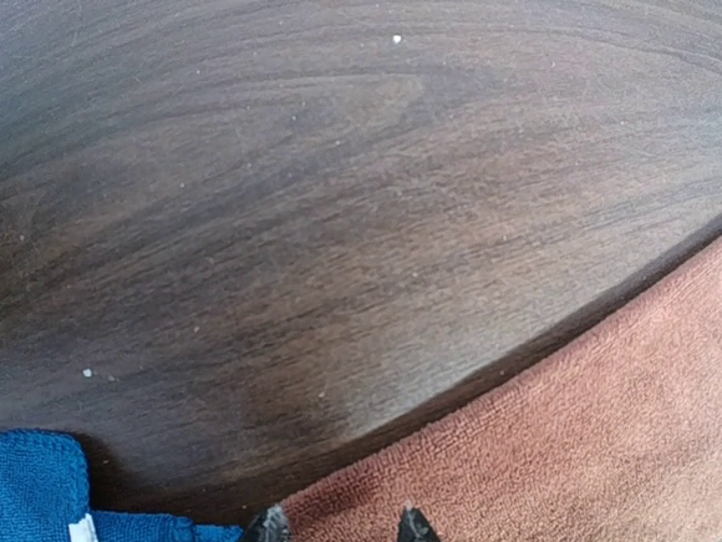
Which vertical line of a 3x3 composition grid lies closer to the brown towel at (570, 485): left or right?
right
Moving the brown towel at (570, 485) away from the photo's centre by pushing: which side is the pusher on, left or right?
left
